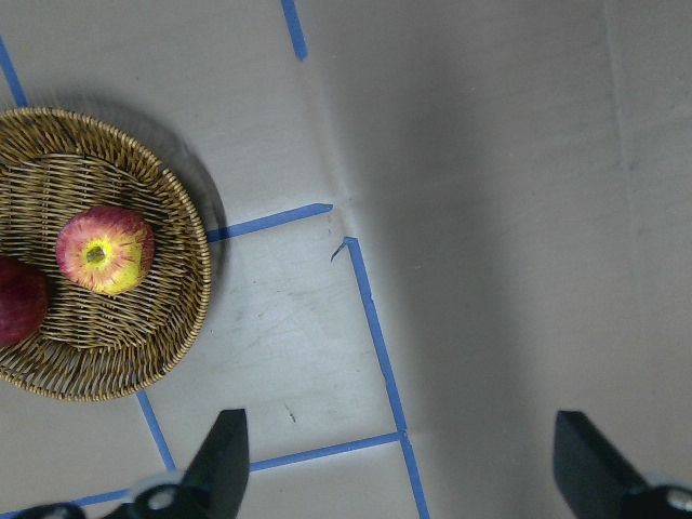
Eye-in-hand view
Guess how far the spot at pixel (x=175, y=373) is from the lens. Give it in inches. 18.8
please estimate depth for the spot at pixel (x=14, y=156)
Give it in inches. 16.4
The spot at pixel (x=507, y=412) is how far from the camera, in inches? 19.0
Check: the spot at pixel (x=263, y=319) nearer than 12 inches to camera? No.
Is the camera more than 8 inches away from the spot at pixel (x=524, y=252)? Yes.
What distance separates the spot at pixel (x=486, y=101) from the camera, in inches? 16.1
